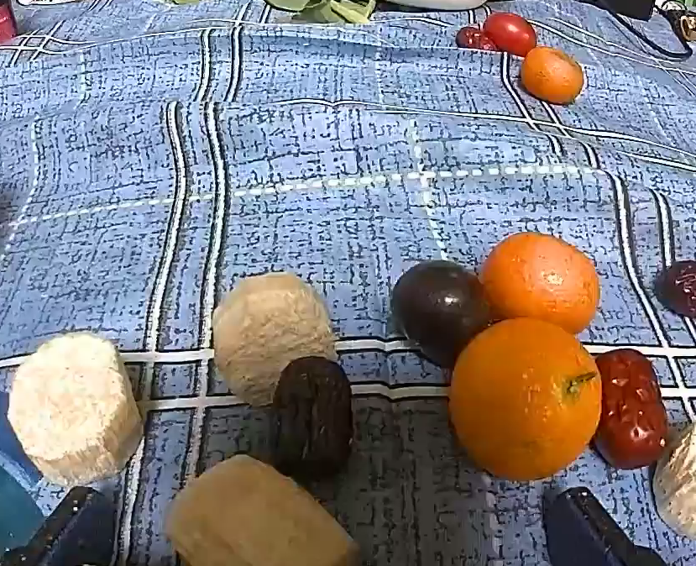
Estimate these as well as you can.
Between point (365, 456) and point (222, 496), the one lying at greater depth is point (365, 456).
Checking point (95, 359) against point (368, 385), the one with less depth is point (95, 359).
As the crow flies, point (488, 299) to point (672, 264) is 9 cm.
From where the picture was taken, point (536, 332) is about 11 cm away.
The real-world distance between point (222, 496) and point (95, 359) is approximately 5 cm.
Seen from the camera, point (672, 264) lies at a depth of 16 cm.
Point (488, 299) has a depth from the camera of 13 cm.
